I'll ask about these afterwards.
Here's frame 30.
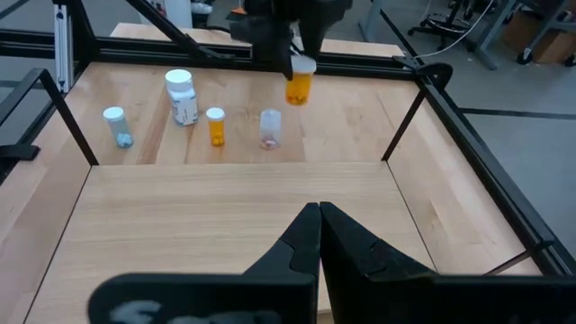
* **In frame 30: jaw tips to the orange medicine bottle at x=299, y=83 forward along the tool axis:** 372 mm
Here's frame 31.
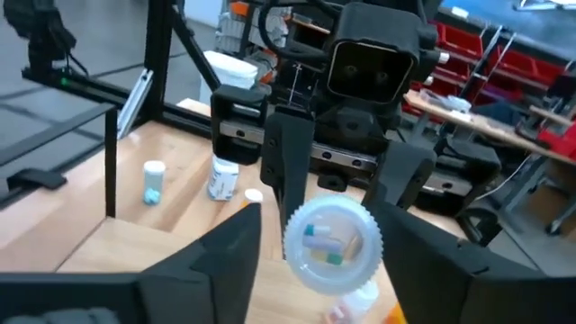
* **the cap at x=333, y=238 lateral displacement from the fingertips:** 4 mm right
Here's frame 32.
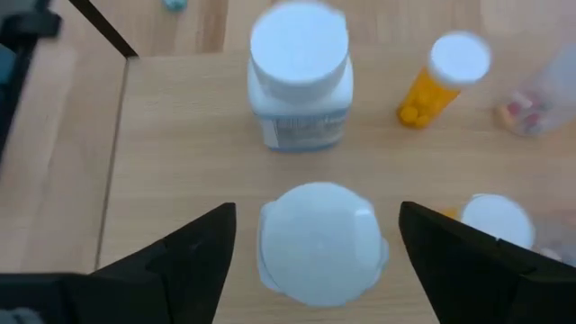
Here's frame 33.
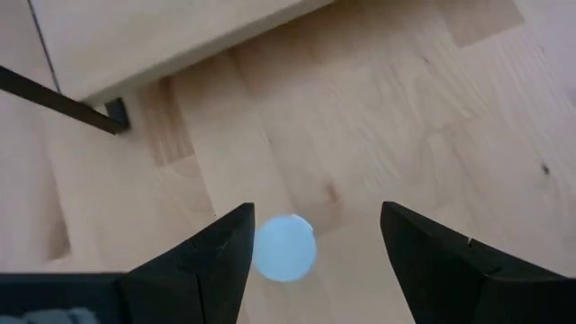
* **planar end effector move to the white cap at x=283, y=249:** 13 mm left / 17 mm down
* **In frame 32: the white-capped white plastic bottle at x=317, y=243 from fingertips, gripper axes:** 2 mm left / 1 mm down / 17 mm back
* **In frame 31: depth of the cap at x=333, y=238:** 94 mm
